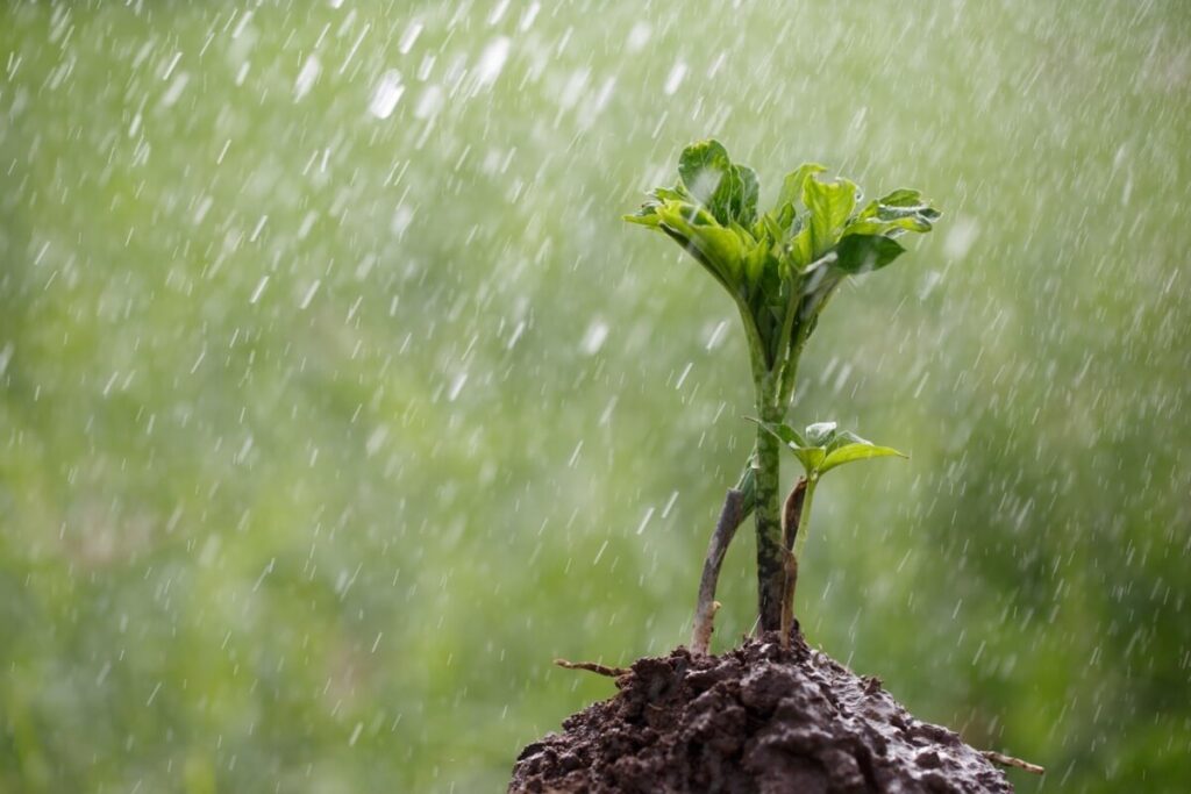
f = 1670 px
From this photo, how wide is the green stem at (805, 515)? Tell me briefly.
5mm or so.
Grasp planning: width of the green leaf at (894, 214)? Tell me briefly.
Best guess: 15mm.
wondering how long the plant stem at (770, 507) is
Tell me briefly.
I'd guess 97mm.
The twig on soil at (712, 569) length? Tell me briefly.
65mm end to end.
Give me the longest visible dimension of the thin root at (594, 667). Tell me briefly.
Probably 30mm.
